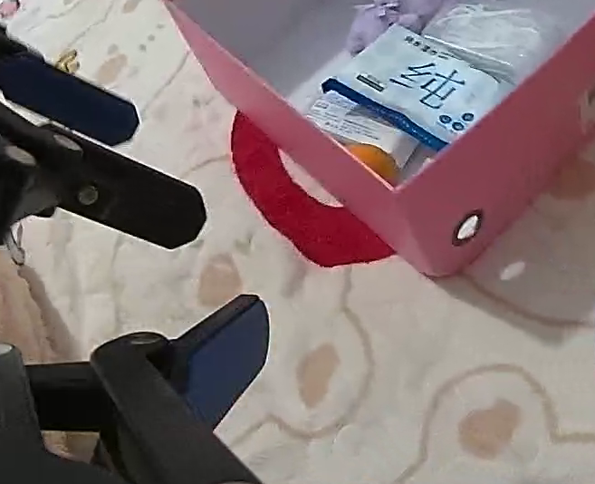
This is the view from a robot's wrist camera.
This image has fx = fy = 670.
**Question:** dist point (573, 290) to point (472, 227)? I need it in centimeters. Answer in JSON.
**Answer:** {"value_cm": 7.1}

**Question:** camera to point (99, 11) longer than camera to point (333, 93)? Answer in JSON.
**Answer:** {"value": true}

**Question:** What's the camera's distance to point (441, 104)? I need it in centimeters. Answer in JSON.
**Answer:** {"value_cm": 43.5}

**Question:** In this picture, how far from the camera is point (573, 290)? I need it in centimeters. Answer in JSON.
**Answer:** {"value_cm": 37.2}

